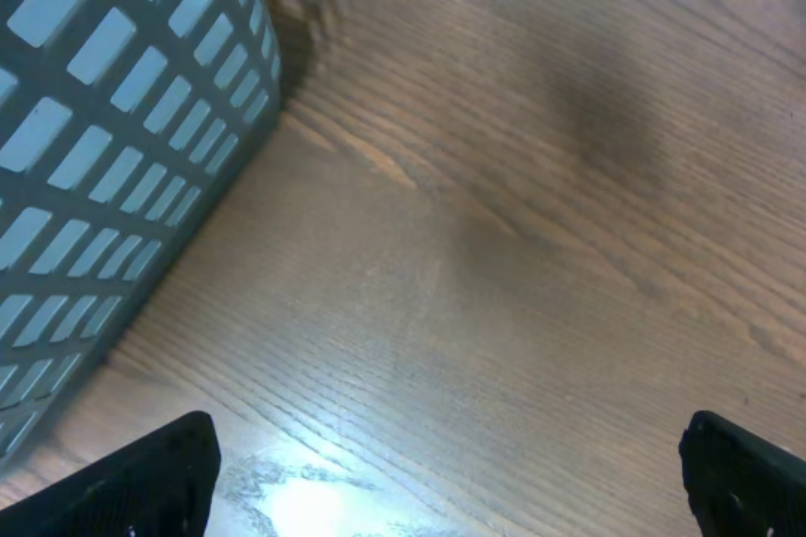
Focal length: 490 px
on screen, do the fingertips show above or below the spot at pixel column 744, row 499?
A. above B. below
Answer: A
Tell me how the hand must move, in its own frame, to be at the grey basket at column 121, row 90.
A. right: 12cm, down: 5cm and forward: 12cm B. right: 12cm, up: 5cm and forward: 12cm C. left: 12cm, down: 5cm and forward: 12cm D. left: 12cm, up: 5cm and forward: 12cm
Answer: D
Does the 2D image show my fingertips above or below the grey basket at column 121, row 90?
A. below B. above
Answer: A
